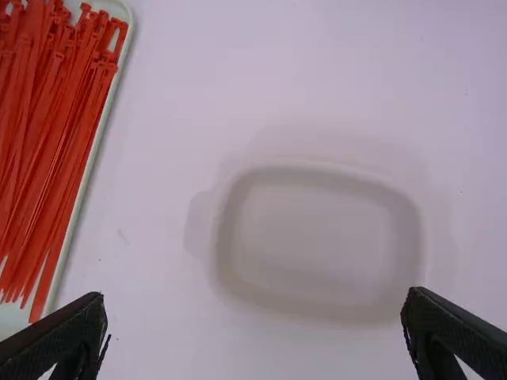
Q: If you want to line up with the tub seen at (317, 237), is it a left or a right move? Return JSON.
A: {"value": "right"}
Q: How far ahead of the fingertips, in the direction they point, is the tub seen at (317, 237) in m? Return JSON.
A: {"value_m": 0.191}
